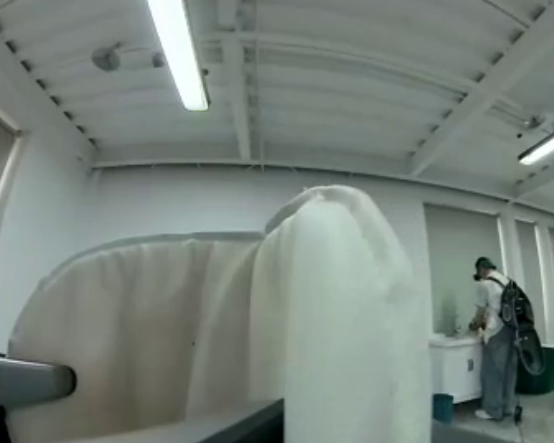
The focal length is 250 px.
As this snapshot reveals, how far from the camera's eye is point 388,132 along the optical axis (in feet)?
8.20

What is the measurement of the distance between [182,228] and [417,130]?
2.70 meters

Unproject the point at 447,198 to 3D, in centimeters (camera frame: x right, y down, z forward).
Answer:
(225.7, -40.9, 294.7)

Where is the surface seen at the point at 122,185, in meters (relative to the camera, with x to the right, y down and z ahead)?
(-1.871, -0.501, 2.934)

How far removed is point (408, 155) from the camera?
9.165 ft

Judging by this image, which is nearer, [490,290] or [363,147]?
[490,290]

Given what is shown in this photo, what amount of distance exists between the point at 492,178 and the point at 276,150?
296.6cm

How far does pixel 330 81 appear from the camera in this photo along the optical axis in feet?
6.62

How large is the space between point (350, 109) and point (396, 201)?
4.167ft

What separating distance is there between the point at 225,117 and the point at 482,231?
354.6 centimetres

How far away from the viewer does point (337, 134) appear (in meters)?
2.63

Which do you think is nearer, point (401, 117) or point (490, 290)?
point (490, 290)

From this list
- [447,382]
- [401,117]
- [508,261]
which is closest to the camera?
[447,382]

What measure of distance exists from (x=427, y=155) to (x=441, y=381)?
235.2 cm

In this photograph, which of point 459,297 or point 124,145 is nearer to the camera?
point 459,297

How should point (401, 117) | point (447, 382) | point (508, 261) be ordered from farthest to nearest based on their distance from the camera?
point (508, 261)
point (401, 117)
point (447, 382)

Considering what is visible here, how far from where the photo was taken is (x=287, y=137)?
2.76m

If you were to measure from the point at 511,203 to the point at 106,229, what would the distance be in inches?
219.52

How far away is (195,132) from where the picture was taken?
2744 mm

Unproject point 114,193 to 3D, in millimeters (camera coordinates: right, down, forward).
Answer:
(-1963, -407, 2892)

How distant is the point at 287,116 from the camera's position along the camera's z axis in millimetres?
2453

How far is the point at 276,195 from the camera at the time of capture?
2.88 meters

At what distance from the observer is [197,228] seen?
107.01 inches
